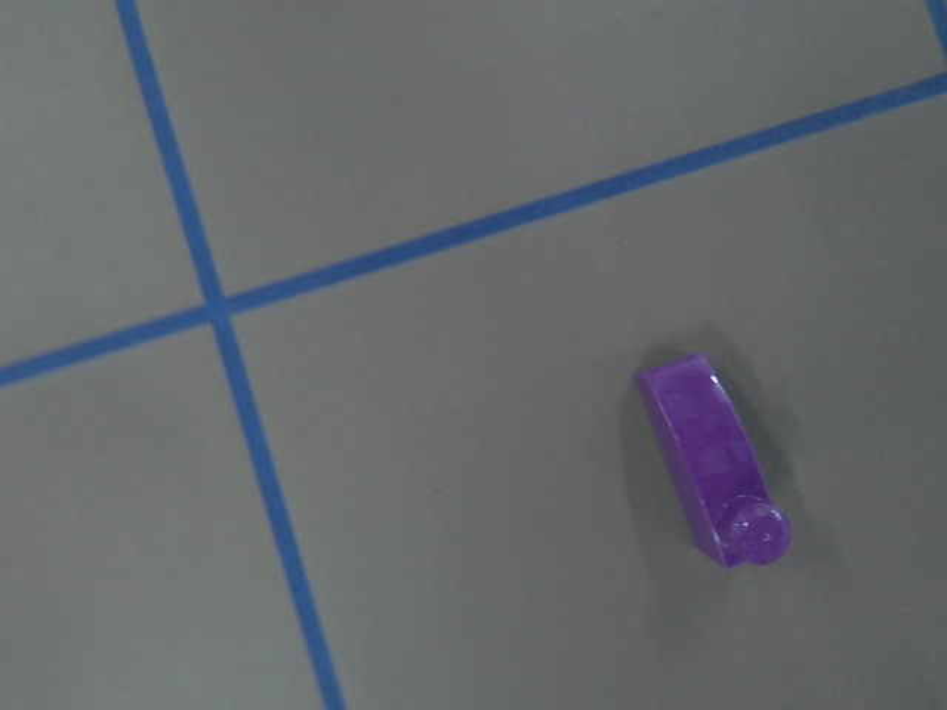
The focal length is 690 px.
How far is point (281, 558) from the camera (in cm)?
34.5
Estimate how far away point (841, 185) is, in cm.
35.4
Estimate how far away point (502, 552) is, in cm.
34.7
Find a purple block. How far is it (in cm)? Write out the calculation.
Position in the image: (737, 525)
Endpoints: (663, 366), (757, 564)
Size in pixels = sqrt((757 - 663)^2 + (564 - 366)^2) = 219 px
Physical size: about 9.6 cm
Distance from the camera = focal length * physical size / size in pixels = 690 * 9.6 / 219 = 30.2 cm
